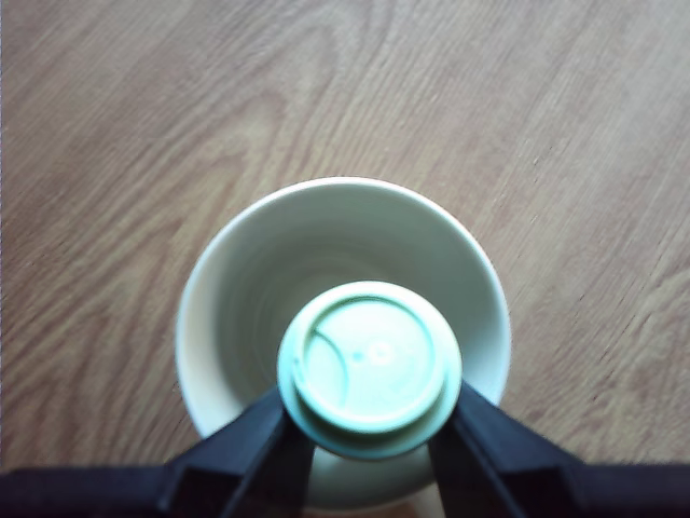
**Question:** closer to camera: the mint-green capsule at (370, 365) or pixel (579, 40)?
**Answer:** The mint-green capsule at (370, 365).

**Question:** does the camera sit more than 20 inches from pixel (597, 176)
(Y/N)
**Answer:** N.

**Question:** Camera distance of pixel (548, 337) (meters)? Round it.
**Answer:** 0.21 meters.

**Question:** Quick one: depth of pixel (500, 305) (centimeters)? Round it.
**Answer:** 13 centimeters.

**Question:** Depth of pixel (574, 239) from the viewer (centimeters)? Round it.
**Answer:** 21 centimeters.

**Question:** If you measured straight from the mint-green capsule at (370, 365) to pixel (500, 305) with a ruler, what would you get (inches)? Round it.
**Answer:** 2 inches.

